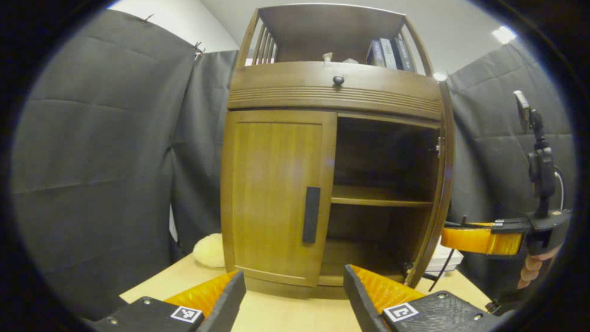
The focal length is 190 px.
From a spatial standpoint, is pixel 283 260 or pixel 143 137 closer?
pixel 283 260

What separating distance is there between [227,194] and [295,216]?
0.311 feet

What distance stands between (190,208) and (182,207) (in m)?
0.049

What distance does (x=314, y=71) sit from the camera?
0.694 ft

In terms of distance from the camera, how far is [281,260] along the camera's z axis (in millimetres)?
237

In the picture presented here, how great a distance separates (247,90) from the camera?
222mm

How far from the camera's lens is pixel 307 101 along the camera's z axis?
0.706 ft

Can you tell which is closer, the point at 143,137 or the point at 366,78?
the point at 366,78

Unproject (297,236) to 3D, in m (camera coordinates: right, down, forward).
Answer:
(0.003, 0.104, 0.232)

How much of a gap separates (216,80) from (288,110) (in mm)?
738

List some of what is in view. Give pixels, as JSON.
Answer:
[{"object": "shoe cabinet", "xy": [328, 94]}, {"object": "bench", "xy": [292, 328]}]

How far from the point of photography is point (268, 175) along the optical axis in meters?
0.228

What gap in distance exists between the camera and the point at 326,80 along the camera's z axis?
0.693ft

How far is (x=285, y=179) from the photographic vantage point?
22.6 cm

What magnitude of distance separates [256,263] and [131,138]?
71.8 centimetres

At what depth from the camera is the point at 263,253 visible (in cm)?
23.9

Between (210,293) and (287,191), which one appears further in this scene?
(287,191)

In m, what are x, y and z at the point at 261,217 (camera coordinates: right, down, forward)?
(-0.043, 0.075, 0.234)
